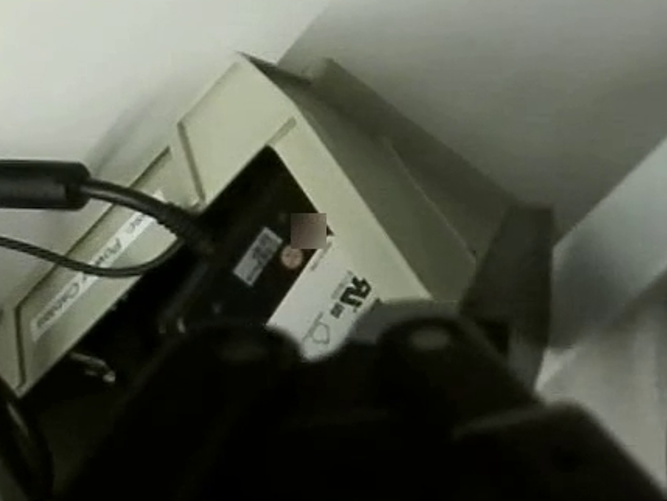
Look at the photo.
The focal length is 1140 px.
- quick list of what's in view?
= beige housing, black cables, labels, dark gripper
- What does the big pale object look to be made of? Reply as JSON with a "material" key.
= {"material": "plastic"}
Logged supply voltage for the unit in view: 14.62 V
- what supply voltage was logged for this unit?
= The logged supply voltage is 14.62 V.
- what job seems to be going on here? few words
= inspecting or handling wired equipment
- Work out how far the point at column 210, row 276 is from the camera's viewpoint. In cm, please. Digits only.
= 40.8
